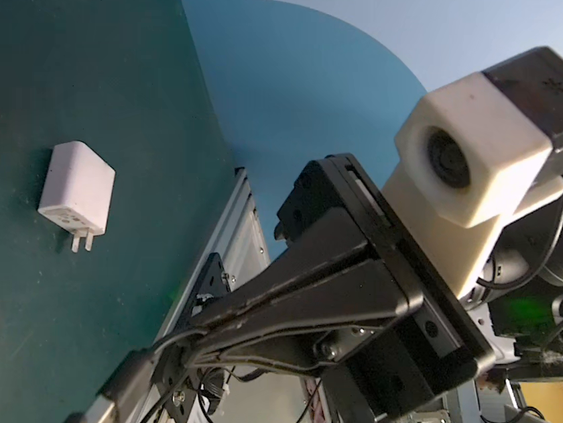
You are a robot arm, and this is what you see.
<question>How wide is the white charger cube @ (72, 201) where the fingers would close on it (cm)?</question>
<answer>It's about 4.9 centimetres across.</answer>
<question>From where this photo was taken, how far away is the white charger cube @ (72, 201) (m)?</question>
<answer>Approximately 0.310 metres.</answer>
